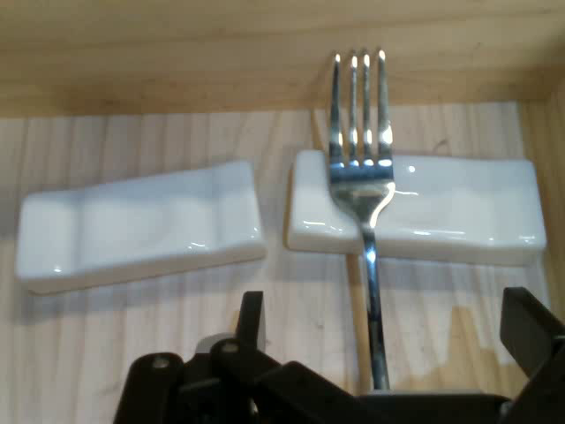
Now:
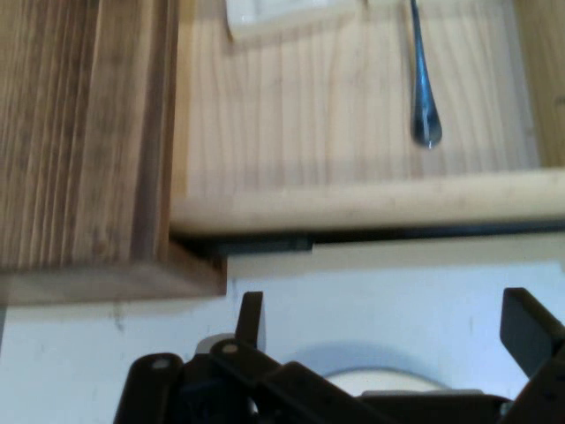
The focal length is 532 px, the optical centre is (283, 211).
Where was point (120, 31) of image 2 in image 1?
out of view
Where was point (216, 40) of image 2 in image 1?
[5, 284]
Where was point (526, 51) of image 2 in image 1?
out of view
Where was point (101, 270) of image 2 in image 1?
out of view
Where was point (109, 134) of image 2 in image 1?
out of view
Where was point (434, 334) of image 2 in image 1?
out of view
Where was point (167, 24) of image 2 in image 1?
out of view
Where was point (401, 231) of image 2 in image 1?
out of view
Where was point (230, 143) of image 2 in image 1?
out of view
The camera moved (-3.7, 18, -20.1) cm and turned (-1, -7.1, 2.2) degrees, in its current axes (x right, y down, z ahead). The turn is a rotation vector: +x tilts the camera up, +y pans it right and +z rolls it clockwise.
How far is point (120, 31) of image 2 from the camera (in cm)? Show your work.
In image 1: out of view, so can't triangulate
Depth by eye ≈ 34.0 cm
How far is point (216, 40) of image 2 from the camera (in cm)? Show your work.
In image 1: (5, 284)
Lens distortion: small
Without the rotation = (5, 284) rotated by (1, 7.1, -2.2) degrees = (87, 280)
Shift in y = 280 − 40 = 240 px
Pixels from centre = 280 − 211 = 69 px
Depth = (focal length × move down − pixels from centre × move ahead) / shift = (532 × 18 − 69 × (-20.1)) / 240 = (9576 − (-1386.9)) / 240 = 10962.9 / 240 = 45.7 cm
